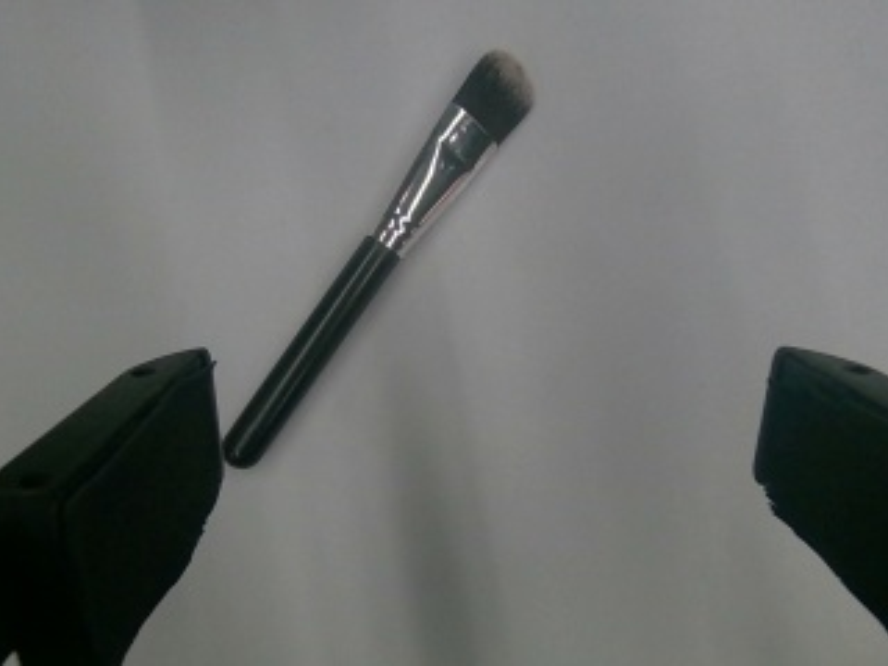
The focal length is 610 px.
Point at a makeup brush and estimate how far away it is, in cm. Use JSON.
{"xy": [487, 106], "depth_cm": 17.6}
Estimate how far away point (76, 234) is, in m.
0.176
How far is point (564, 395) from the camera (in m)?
0.180
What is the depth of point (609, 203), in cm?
18.4
